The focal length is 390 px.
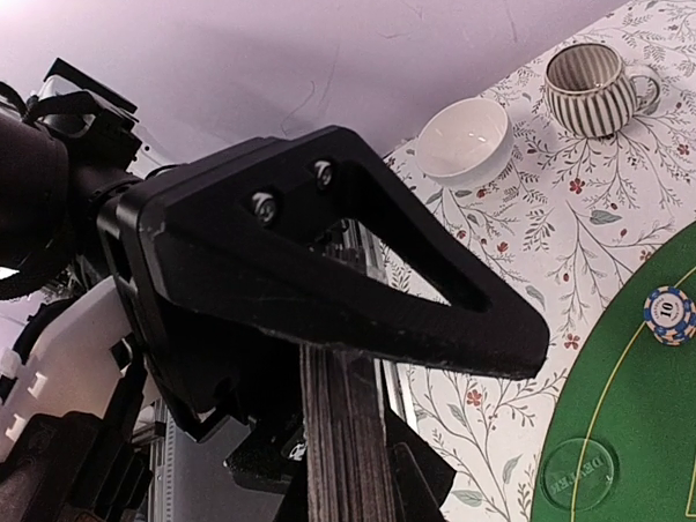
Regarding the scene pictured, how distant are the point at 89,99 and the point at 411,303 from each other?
202mm

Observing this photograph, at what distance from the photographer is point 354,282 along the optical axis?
0.070 m

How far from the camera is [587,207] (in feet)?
1.109

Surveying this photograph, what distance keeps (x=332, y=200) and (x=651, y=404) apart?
0.299 metres

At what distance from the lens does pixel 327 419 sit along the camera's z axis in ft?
0.247

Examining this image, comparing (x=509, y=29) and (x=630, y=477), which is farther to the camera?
(x=509, y=29)

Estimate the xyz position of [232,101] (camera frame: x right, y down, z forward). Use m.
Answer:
(-0.178, -0.246, 0.557)

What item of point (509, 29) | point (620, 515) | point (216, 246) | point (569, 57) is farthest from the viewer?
point (509, 29)

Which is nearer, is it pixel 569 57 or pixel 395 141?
pixel 569 57

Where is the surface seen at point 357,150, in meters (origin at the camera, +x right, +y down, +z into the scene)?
(0.002, -0.028, 0.099)

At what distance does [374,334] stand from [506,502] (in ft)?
1.004

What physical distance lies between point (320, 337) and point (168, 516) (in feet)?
2.422

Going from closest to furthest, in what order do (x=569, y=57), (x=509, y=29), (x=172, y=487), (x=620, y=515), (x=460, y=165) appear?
(x=620, y=515) → (x=569, y=57) → (x=460, y=165) → (x=509, y=29) → (x=172, y=487)

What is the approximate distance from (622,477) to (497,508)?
108mm

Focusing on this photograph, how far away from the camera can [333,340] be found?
7.0 centimetres

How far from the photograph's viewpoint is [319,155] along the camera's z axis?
0.092m

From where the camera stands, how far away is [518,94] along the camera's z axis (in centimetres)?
46.4

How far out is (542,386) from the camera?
11.78 inches

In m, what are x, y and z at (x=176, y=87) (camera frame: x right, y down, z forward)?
(-0.262, -0.264, 0.522)

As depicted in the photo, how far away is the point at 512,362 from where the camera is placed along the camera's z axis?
7.0cm

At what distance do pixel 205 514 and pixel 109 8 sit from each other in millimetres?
763

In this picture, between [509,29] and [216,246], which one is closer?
[216,246]

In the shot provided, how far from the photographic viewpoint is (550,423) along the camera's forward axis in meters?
0.278
